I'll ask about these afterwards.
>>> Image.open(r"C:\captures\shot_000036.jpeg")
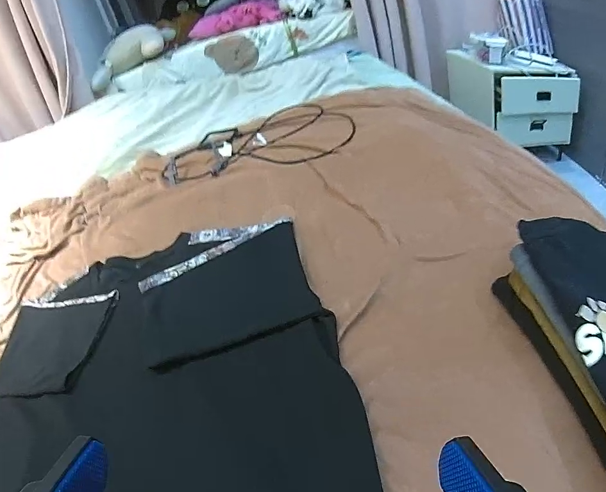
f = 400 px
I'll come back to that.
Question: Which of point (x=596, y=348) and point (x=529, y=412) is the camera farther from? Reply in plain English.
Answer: Ranking point (x=596, y=348) and point (x=529, y=412) by depth, the farther comes out as point (x=529, y=412).

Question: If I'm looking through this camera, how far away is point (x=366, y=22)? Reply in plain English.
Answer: The depth of point (x=366, y=22) is 151.8 centimetres.

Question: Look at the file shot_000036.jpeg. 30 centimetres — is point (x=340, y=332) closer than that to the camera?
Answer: no

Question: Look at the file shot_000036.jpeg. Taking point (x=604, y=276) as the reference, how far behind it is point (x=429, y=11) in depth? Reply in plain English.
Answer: Taking point (x=604, y=276) as the reference, point (x=429, y=11) is farther away by 110.6 centimetres.

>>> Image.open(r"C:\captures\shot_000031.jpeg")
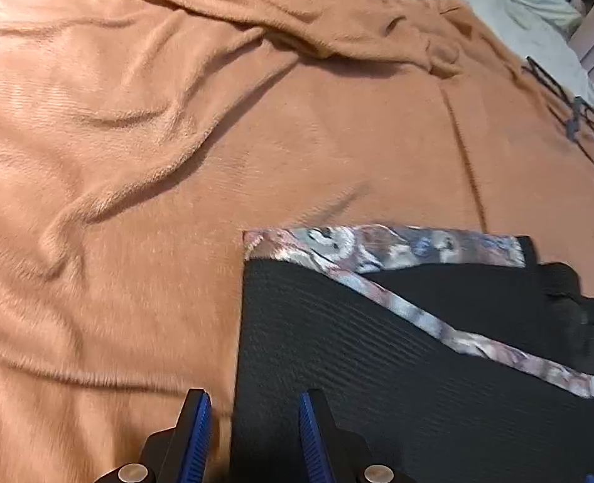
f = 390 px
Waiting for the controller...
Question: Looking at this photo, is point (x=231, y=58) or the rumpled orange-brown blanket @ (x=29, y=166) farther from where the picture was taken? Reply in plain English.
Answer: In terms of distance to the camera, between point (x=231, y=58) and the rumpled orange-brown blanket @ (x=29, y=166) the larger belongs to point (x=231, y=58).

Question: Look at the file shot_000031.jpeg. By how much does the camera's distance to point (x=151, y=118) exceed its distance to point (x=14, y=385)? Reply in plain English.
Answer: The distance from the camera to point (x=151, y=118) exceeds that to point (x=14, y=385) by 7.2 centimetres.

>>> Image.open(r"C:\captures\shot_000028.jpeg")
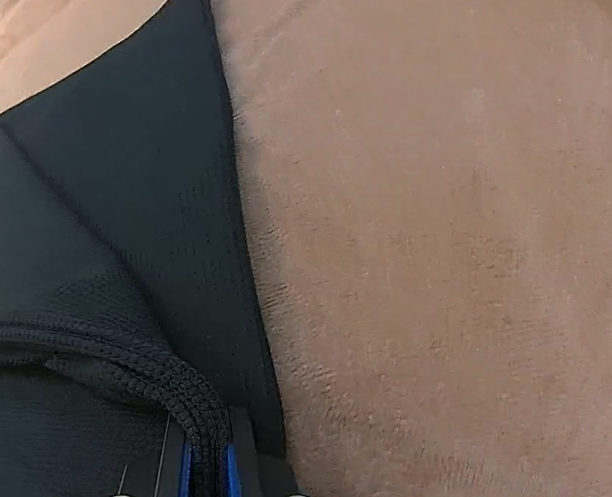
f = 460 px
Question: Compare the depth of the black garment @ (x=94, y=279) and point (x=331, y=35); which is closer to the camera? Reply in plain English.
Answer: Between the black garment @ (x=94, y=279) and point (x=331, y=35), the one more in the foreground is the black garment @ (x=94, y=279).

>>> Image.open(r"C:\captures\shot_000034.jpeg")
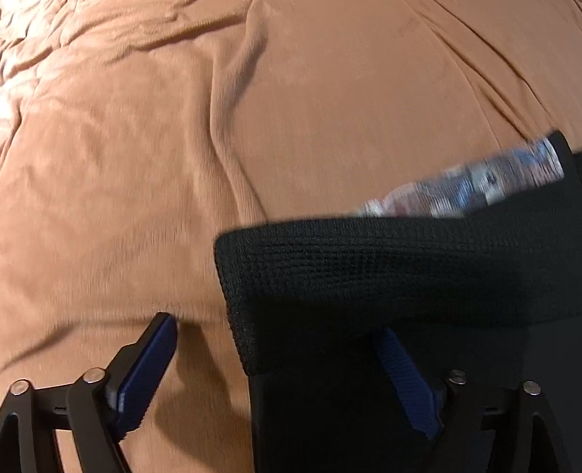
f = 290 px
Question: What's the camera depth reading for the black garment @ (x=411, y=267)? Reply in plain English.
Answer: The camera sees the black garment @ (x=411, y=267) at a depth of 8.5 centimetres.

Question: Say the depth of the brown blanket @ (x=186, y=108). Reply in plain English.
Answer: The camera sees the brown blanket @ (x=186, y=108) at a depth of 14.9 centimetres.

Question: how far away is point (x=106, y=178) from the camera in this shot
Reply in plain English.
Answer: Point (x=106, y=178) has a depth from the camera of 14.2 centimetres.

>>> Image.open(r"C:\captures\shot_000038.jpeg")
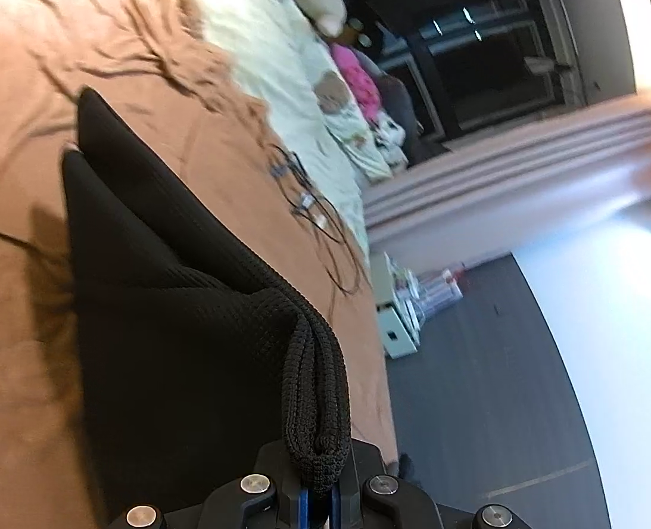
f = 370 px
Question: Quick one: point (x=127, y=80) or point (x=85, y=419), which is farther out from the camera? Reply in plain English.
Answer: Between point (x=85, y=419) and point (x=127, y=80), the greater distance from the camera belongs to point (x=127, y=80).

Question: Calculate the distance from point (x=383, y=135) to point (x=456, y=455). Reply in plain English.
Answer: The distance separating point (x=383, y=135) and point (x=456, y=455) is roughly 154.6 centimetres.

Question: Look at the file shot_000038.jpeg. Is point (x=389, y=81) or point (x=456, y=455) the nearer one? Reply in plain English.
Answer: Comparing how far point (x=389, y=81) and point (x=456, y=455) are from the camera, the nearer is point (x=456, y=455).

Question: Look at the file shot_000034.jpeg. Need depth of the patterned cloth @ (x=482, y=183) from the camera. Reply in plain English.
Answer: The patterned cloth @ (x=482, y=183) appears at a camera distance of 11.7 centimetres.

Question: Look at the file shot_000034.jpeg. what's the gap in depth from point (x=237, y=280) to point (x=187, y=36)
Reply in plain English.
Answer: How much farther point (x=187, y=36) is than point (x=237, y=280) from the camera: 9.2 centimetres.

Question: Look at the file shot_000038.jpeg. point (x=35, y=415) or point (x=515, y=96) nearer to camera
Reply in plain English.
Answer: Between point (x=35, y=415) and point (x=515, y=96), the lens is nearest to point (x=35, y=415).

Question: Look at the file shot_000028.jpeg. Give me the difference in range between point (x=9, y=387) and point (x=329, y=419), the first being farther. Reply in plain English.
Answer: The front-to-back separation from point (x=329, y=419) back to point (x=9, y=387) is 2.9 centimetres.

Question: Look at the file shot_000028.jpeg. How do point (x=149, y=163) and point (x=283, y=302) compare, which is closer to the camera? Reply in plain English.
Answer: Comparing point (x=149, y=163) and point (x=283, y=302), the smaller distance from the camera belongs to point (x=283, y=302).

